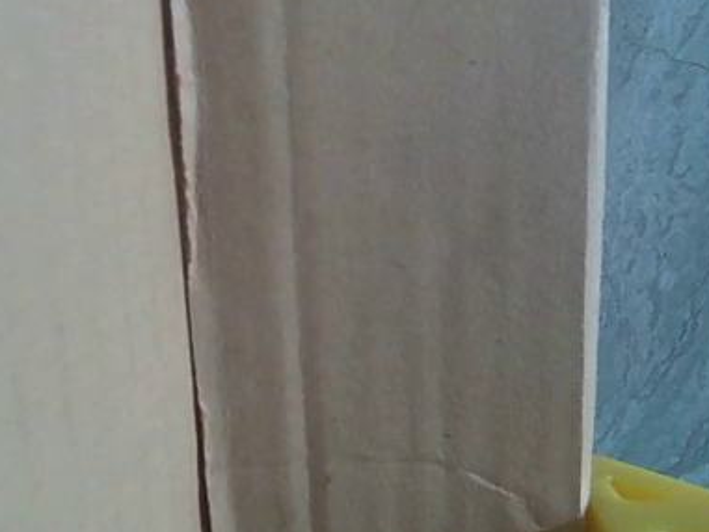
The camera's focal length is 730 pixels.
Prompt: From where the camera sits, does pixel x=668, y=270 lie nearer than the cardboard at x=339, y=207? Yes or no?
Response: No.

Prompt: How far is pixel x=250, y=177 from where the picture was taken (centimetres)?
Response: 6.0 centimetres.

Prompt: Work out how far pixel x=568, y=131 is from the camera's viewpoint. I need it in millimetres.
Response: 61 millimetres.

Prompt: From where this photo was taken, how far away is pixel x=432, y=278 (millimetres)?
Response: 63 millimetres.

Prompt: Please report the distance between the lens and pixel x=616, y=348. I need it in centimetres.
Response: 18.4 centimetres.

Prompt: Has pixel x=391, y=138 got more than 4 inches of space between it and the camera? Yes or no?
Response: No.

